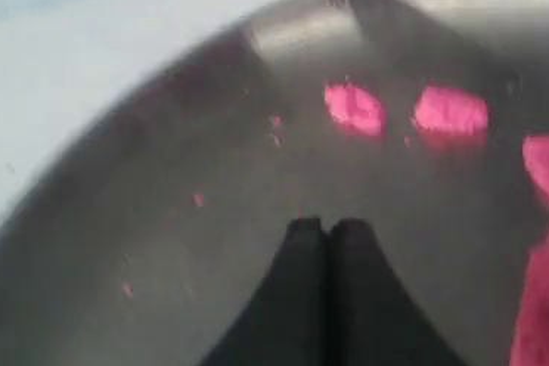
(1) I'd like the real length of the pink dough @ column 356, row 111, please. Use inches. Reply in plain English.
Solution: Around 0.6 inches, longest side.
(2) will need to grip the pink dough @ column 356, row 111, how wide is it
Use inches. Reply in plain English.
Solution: The pink dough @ column 356, row 111: about 0.4 inches.
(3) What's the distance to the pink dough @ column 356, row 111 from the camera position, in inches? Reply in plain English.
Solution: About 6.5 inches from the camera.
